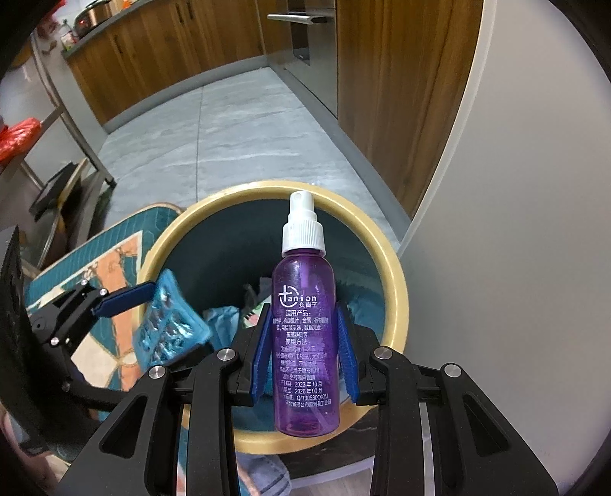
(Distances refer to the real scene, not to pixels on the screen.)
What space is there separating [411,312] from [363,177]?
1.332 ft

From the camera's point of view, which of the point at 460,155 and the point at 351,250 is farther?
the point at 351,250

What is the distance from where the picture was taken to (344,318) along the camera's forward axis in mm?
101

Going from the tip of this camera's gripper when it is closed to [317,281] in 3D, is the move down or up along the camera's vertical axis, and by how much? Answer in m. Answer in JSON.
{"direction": "up", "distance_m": 0.023}

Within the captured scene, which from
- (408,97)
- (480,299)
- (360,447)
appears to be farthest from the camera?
(360,447)

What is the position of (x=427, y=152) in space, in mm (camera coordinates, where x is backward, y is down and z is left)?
(-290, -147, -177)

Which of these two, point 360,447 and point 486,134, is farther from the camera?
point 360,447

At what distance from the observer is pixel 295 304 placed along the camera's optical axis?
99 millimetres

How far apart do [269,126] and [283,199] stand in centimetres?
65.0

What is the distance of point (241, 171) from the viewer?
647 millimetres

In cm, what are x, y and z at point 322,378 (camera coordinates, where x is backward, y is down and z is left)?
(-9.0, 5.4, -0.7)

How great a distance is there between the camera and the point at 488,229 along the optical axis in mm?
120

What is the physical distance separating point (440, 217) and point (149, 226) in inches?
13.41

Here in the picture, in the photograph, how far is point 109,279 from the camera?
0.785 feet

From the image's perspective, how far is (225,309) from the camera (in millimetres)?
295

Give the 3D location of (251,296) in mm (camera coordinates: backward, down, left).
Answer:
(-374, 71, 88)

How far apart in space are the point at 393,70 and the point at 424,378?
0.393 metres

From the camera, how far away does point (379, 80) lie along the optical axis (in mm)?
313

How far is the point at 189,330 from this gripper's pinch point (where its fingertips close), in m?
0.081

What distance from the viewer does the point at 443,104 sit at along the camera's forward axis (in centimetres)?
21.3

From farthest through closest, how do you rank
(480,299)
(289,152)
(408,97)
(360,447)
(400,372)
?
(289,152), (360,447), (408,97), (480,299), (400,372)

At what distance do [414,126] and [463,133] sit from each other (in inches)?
8.74

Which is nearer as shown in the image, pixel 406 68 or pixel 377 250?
pixel 377 250

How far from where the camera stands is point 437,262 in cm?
19.2

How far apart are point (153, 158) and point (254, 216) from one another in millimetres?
822

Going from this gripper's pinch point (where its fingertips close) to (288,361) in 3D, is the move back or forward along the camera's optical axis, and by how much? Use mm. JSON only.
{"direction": "back", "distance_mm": 36}

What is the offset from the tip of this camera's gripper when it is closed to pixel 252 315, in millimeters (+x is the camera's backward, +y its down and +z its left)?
(-190, 52, 76)
